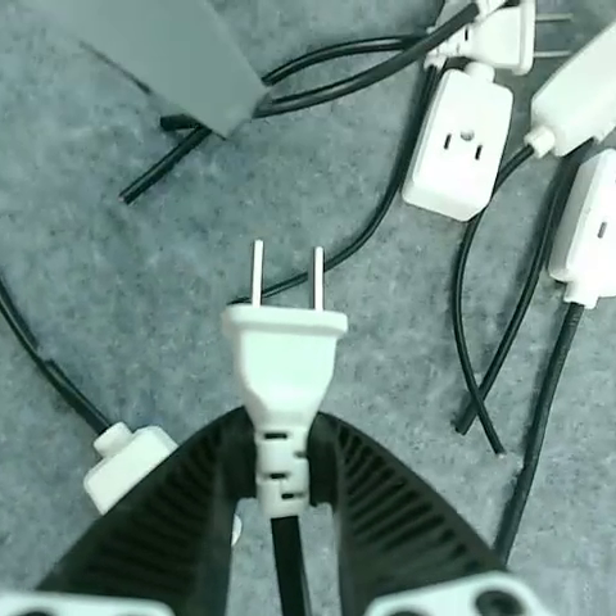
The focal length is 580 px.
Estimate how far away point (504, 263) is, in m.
0.23
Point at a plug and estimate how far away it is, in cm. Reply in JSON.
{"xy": [285, 350], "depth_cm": 11.4}
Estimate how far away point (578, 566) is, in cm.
21.4
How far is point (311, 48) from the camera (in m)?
0.23
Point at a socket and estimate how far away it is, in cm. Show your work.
Location: (458, 140)
Edge pixels: (439, 213), (481, 81)
Size in the image = √((481 − 439)² + (213 − 81)²) = 139 px
Physical size ≈ 5.0 cm
Distance from the camera = focal length × physical size / size in the image = 580 × 5.0 / 139 = 20.9 cm
